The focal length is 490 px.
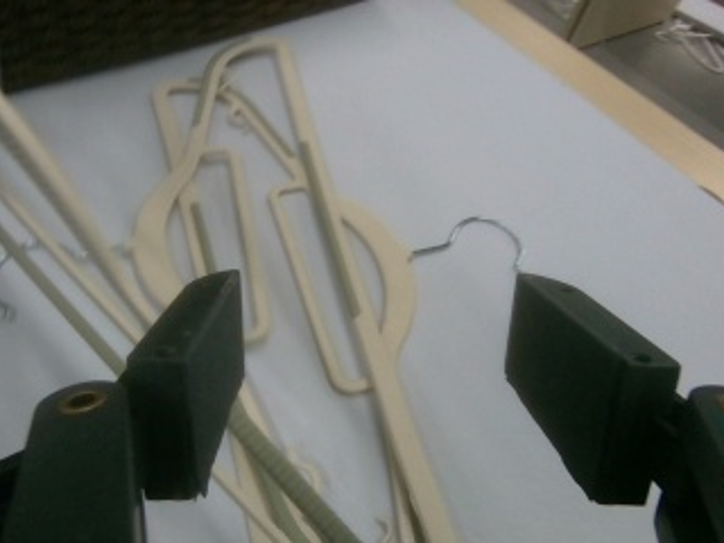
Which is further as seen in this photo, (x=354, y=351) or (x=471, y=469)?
(x=354, y=351)

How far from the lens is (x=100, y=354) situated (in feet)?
0.823

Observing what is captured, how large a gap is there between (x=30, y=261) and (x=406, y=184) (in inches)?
9.62

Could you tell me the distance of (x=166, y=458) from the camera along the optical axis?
0.066 meters

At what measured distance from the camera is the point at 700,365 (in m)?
0.296

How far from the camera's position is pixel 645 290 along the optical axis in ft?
1.062

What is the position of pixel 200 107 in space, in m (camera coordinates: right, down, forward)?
(-0.123, -0.125, 0.365)

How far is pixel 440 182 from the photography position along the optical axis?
35.7cm

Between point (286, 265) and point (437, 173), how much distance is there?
0.453 feet

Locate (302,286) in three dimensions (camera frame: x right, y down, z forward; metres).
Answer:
(-0.036, 0.009, 0.289)

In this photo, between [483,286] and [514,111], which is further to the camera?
[514,111]

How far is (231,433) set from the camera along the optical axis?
9.27 inches

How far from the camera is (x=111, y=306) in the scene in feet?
0.872

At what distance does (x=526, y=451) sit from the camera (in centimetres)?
25.3

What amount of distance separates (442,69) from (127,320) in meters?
0.336

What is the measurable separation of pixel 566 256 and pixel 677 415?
0.913 ft

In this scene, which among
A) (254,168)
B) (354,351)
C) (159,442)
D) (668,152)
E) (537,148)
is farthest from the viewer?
(668,152)

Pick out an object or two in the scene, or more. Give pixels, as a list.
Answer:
- flat hanger [351,261]
